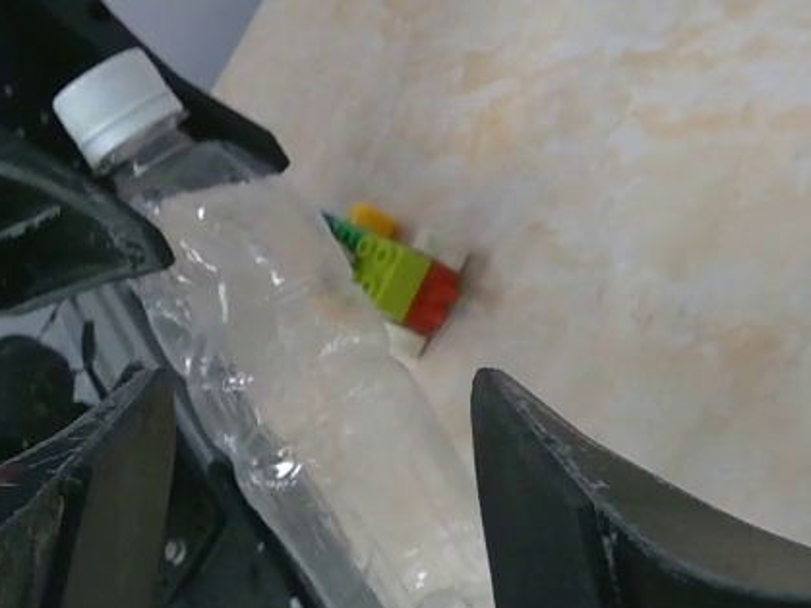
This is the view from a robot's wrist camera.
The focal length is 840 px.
> If one person said the bottle seen at column 308, row 399 is left of the white cap seen at column 115, row 103 and another said the white cap seen at column 115, row 103 is left of the bottle seen at column 308, row 399, which claim would be right, the second claim or the first claim?
the second claim
> After rotating the frame by 180°, which direction from the bottle seen at column 308, row 399, left or right, would you look to find the white cap seen at column 115, row 103?
right
